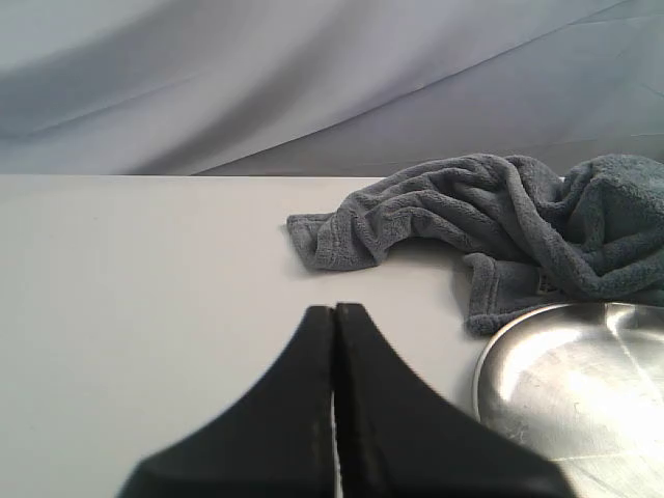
What depth does the camera see the towel near 498,222 at in inches? Roughly 18.6 inches.
what depth is the point at 392,74 at
Use inches. Roughly 42.1 inches.
How far away does the plate near 581,389 sit from the point where this was shot in inches? Roughly 14.0 inches.
Measured from the camera, is the point at 423,239 farther than the point at 503,320? Yes.
I'd like the distance from the camera to the point at 600,233. Use inches. Roughly 17.2 inches.
